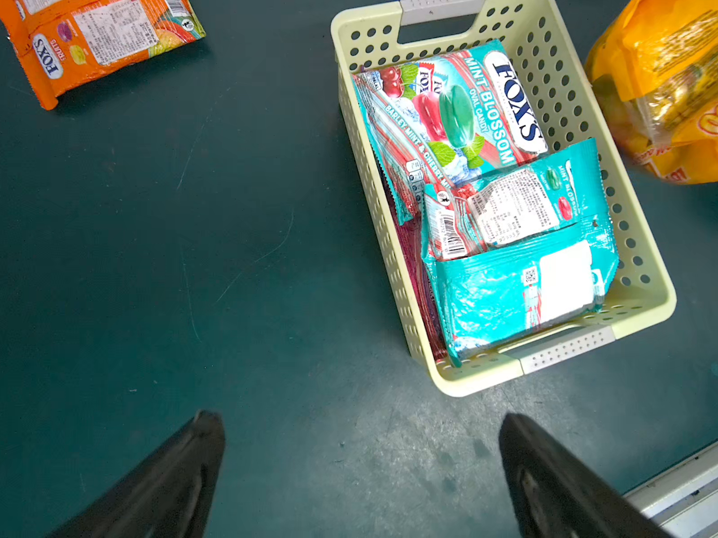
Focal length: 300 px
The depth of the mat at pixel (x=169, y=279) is 27.5 centimeters.
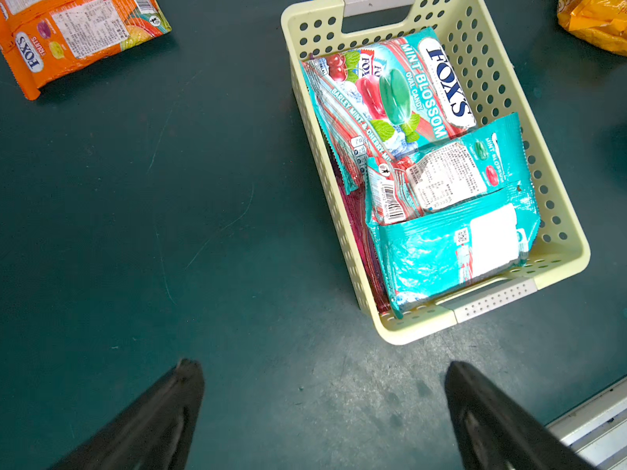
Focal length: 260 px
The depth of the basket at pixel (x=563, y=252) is 24.0 centimeters.
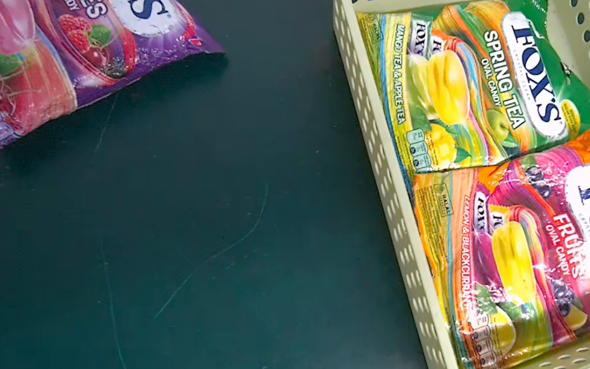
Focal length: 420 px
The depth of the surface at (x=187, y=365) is 27.2 centimeters.
